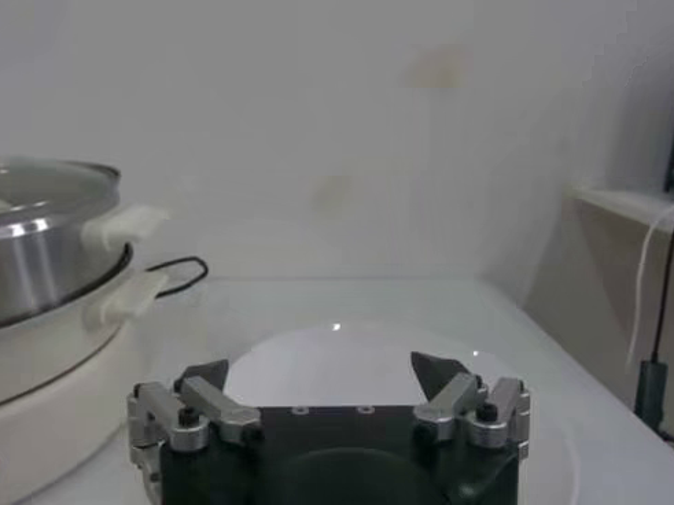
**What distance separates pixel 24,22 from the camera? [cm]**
Somewhere near 59.5 cm.

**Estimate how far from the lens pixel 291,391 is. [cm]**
Approximately 44.7 cm.

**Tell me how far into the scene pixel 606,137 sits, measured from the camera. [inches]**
Its depth is about 29.6 in.

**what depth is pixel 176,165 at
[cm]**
68.1 cm, roughly.

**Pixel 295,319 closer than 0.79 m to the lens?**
Yep.

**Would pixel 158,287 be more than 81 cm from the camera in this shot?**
Nope.

